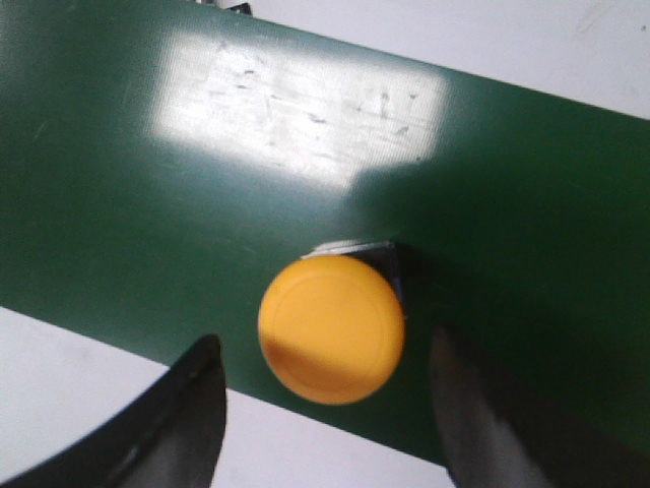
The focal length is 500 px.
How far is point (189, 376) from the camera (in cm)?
9.1
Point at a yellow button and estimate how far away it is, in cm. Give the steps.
Pixel: (330, 312)
Edge pixels: (331, 255), (331, 404)
Apparent size = 404 - 255 = 149 px
Actual size ≈ 3.5 cm
Depth = focal length × actual size / apparent size = 500 × 3.5 / 149 = 11.7 cm
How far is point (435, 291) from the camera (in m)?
0.196
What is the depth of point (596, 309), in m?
0.188
